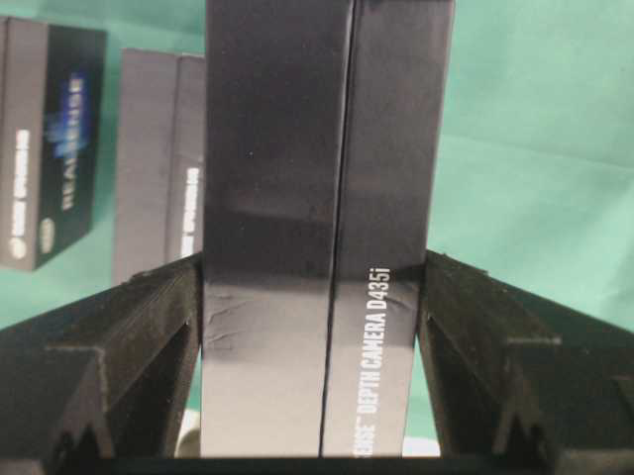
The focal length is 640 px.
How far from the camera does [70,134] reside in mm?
399

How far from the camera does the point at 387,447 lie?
159 millimetres

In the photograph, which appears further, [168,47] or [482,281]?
[168,47]

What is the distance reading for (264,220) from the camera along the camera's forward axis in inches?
5.58

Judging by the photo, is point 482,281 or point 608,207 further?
point 608,207

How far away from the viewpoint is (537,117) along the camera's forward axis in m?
0.42

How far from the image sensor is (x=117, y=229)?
368 millimetres

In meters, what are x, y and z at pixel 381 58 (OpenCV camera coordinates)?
(0.014, -0.039, 0.133)

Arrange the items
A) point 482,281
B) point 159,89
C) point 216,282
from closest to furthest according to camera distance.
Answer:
point 482,281 < point 216,282 < point 159,89

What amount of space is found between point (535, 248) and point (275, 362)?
1.108 ft

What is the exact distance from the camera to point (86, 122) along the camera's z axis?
16.52 inches

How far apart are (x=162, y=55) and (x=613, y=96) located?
0.28 m

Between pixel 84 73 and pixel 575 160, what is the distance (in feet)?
1.06

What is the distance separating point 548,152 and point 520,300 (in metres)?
0.35

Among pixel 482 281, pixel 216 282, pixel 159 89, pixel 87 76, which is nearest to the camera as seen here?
pixel 482 281

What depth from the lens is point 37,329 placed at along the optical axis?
0.319ft

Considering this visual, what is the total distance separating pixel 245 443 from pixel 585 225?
1.163 feet

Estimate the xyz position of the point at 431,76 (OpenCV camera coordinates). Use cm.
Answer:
(2.5, -3.5, 13.5)

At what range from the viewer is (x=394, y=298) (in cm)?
14.9

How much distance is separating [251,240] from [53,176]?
0.937 feet

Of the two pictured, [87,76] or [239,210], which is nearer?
[239,210]

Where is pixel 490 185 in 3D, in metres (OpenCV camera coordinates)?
(0.120, -0.041, 0.438)

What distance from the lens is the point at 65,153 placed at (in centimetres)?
39.8
